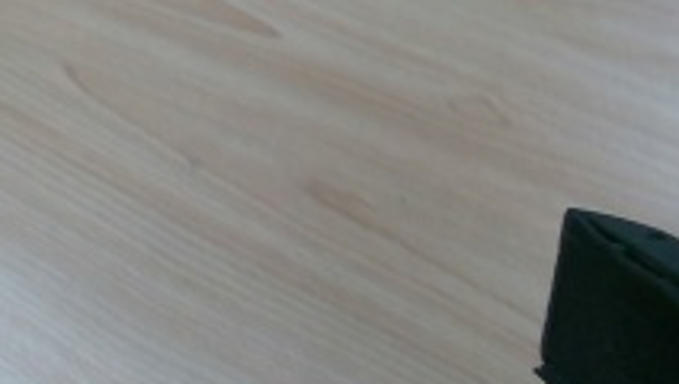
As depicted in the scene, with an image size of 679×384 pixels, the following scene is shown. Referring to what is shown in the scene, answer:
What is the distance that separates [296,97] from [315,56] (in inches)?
0.82

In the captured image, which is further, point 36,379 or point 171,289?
point 171,289

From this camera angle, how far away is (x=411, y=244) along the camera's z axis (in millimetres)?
215

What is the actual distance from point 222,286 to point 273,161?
0.152 ft

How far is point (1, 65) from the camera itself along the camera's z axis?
0.716ft

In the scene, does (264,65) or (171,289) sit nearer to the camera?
(171,289)

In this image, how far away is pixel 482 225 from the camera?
0.737 feet

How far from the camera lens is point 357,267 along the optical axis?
0.21 meters

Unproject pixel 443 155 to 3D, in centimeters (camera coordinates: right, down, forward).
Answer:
(3.2, -1.2, 23.6)

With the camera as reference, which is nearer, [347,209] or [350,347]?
[350,347]

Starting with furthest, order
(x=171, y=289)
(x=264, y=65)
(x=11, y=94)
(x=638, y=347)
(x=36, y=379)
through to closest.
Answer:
(x=264, y=65) → (x=11, y=94) → (x=171, y=289) → (x=36, y=379) → (x=638, y=347)

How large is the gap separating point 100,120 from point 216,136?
38 millimetres

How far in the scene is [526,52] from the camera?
0.27 meters

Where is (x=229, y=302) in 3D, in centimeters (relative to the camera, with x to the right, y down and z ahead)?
(-3.1, 3.1, 19.3)

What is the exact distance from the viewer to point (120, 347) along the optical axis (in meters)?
0.18

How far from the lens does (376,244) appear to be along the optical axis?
21.3 centimetres

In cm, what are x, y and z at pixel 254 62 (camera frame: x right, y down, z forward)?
(-3.0, -4.5, 24.1)

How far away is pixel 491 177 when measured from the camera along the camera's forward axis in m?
0.23

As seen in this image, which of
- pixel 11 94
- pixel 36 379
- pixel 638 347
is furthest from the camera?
pixel 11 94

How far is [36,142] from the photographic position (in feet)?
0.67

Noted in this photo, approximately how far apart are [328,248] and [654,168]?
116mm

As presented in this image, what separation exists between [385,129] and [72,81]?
0.10 m

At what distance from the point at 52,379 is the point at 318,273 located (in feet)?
0.26
